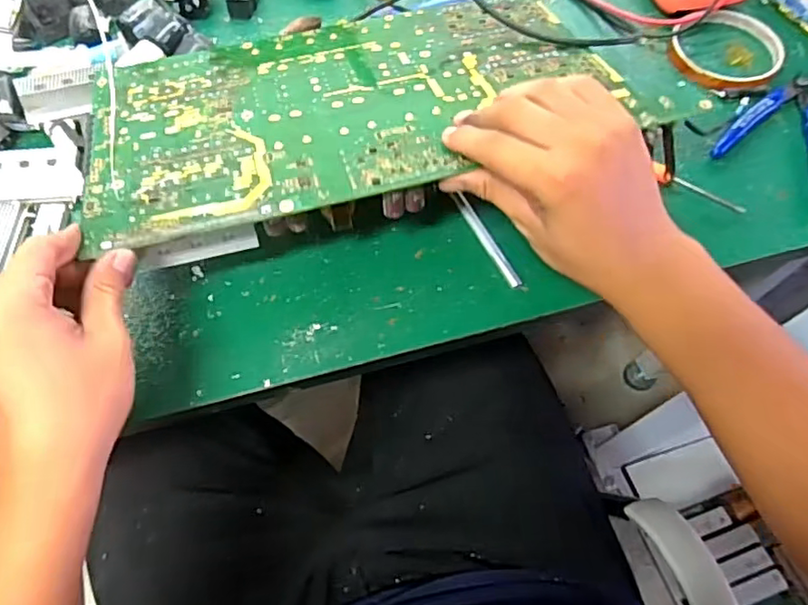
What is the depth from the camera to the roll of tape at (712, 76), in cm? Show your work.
Opposite edges: (668, 51), (785, 51)
True size across the line of sight ≈ 9.2 cm
Apparent size = 785 − 668 = 117 px
Focal length ≈ 610 px
Depth = focal length × true size ÷ apparent size = 610 × 9.2 ÷ 117 = 48.0 cm
